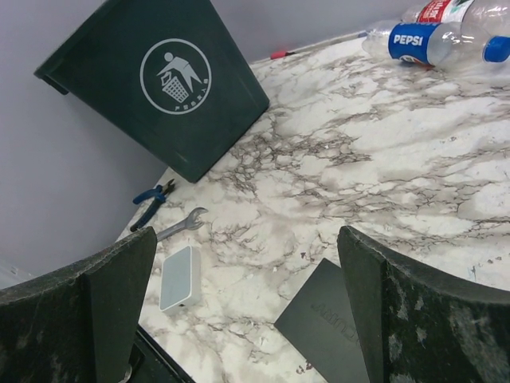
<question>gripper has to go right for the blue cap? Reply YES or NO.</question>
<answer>YES.</answer>
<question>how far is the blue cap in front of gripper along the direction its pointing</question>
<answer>Approximately 30.9 cm.</answer>
